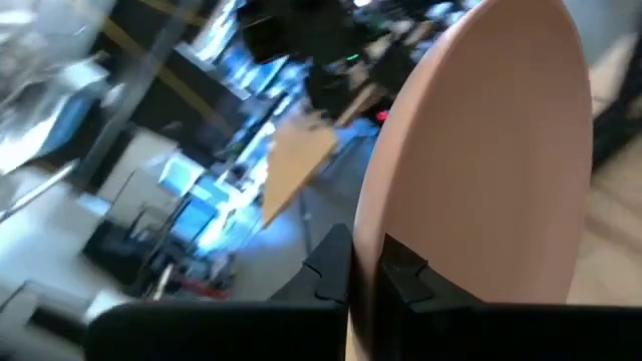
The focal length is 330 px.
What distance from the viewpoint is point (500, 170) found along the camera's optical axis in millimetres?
161

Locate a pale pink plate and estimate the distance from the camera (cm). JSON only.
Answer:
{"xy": [482, 150], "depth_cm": 14.9}

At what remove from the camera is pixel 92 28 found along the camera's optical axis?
335.2cm

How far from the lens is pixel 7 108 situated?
11.111ft

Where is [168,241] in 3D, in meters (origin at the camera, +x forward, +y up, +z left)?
(4.011, -0.717, 1.940)

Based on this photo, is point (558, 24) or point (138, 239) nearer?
point (558, 24)

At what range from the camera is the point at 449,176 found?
13.7cm

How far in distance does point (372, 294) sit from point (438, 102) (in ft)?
0.251

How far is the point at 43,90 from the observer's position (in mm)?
3406

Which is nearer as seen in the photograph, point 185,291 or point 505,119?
point 505,119

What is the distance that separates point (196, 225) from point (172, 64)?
1.912 meters

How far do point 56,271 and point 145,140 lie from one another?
5.400 ft

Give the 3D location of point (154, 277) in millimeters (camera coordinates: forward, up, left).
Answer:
(3557, -1035, 1867)

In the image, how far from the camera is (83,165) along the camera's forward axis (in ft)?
12.111

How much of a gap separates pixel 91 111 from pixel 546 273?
4.425 metres

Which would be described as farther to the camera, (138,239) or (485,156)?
(138,239)

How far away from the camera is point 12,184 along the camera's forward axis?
3468 millimetres

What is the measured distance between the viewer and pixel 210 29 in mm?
3560
